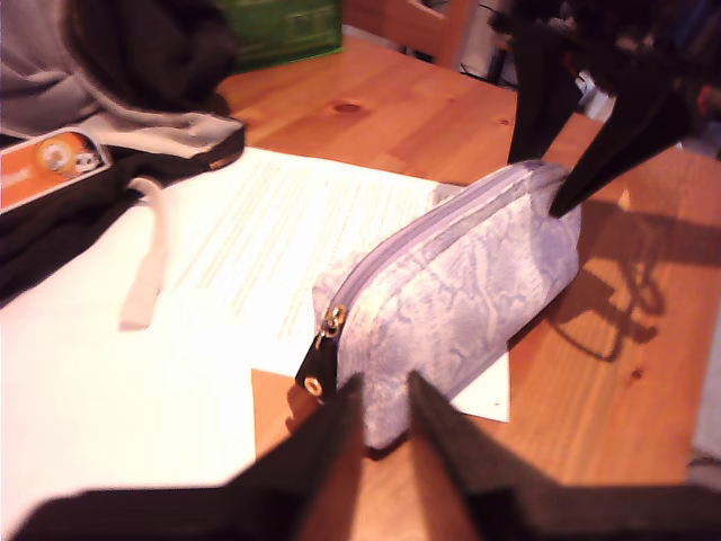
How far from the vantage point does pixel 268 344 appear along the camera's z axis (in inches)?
11.02

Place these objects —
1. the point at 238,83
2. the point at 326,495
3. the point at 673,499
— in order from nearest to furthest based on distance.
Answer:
the point at 673,499 → the point at 326,495 → the point at 238,83

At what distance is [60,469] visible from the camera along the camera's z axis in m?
0.222

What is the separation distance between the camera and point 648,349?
11.83 inches

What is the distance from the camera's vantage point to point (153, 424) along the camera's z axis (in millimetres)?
240

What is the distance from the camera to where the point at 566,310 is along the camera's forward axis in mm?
318

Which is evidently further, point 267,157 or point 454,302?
point 267,157

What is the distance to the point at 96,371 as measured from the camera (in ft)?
0.849

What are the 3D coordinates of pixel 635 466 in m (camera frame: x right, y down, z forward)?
(0.129, 0.091, 0.246)

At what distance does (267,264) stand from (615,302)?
0.224 m

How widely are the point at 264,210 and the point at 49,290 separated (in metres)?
0.141

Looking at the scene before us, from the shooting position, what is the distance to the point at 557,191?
0.276 metres

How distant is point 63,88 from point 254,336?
250 millimetres

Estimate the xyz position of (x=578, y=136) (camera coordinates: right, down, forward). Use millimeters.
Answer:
(202, -134, 492)

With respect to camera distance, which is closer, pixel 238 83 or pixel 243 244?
pixel 243 244

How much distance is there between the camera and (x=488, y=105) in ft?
1.729

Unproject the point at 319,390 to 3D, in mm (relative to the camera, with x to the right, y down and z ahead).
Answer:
(-21, 48, 216)

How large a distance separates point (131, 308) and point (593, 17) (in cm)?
28.9

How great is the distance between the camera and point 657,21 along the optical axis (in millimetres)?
245

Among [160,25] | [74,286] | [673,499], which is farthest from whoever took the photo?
[160,25]

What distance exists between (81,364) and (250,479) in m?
0.220

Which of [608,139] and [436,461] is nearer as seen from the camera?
[436,461]

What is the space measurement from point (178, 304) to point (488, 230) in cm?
17.9
